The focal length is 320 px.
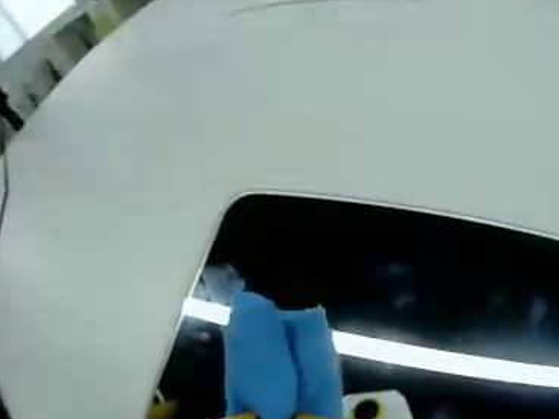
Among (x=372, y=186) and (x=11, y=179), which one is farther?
(x=11, y=179)

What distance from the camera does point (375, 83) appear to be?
236 mm

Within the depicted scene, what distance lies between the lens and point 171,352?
5.70 inches

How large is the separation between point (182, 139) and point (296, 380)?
0.213 meters

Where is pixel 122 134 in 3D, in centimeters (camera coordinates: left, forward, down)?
(15.8, 29.9, -8.3)

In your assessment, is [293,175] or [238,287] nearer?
[238,287]

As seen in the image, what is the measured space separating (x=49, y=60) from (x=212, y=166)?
500.4cm

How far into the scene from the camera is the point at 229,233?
178 mm

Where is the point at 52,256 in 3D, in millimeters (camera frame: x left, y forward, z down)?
(196, 227, 32)

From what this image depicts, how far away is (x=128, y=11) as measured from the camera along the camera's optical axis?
3022mm

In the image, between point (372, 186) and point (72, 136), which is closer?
point (372, 186)

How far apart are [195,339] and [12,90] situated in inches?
199.10

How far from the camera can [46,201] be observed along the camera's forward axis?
28.4cm

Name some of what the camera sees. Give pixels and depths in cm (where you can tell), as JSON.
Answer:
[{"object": "mirror", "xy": [471, 296]}, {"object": "white table", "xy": [395, 98], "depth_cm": 22.0}, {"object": "blue cloth", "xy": [279, 361], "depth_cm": 10.3}]

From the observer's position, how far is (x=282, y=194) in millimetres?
185

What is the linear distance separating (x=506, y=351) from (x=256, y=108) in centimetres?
23.2

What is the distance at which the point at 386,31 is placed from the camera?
29.2 cm

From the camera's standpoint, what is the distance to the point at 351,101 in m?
0.228
